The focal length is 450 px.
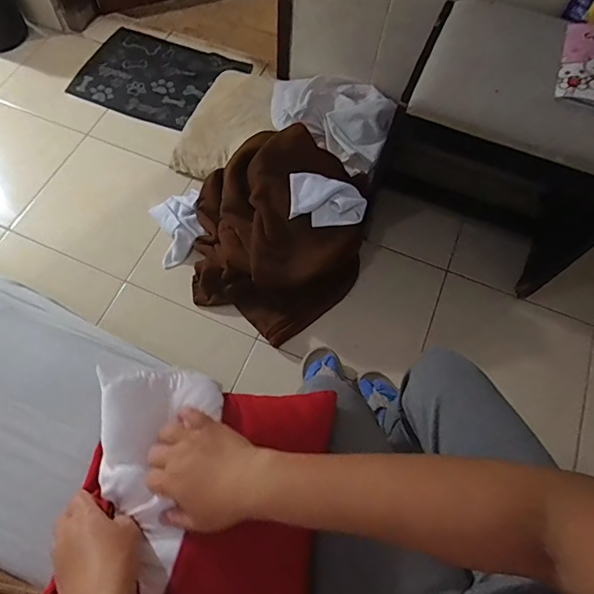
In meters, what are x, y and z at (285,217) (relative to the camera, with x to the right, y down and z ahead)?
(-0.031, -0.186, 1.043)

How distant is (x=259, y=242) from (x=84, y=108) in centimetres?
83.9

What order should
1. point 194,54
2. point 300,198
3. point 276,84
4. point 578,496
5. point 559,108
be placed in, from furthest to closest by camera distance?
point 194,54 → point 276,84 → point 300,198 → point 559,108 → point 578,496

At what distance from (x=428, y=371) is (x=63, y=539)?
45.9 cm

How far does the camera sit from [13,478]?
49.3 centimetres

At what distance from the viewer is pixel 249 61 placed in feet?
5.015

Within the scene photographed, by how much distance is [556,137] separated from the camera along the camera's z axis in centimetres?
90.0

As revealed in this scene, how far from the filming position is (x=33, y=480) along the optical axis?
1.627 feet

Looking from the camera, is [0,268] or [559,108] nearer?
[559,108]

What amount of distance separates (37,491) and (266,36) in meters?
1.633

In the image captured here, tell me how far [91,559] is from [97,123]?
135.3 cm

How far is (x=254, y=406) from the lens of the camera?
0.504 m

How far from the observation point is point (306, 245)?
3.524 ft

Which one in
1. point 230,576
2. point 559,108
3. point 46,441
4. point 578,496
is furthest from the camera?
point 559,108

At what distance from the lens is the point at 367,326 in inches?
50.64

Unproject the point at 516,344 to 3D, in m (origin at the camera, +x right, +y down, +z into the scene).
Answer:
(0.570, 0.122, 1.222)

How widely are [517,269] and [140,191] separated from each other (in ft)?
3.598

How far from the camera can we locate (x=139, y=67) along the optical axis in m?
1.475

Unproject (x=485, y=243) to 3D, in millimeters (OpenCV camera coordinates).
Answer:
(522, -152, 1285)

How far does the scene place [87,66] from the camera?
147.7 cm

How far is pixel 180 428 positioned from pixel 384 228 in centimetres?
114.8

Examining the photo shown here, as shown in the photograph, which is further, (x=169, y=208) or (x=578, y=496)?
(x=169, y=208)

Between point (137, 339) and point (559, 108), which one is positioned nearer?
point (559, 108)
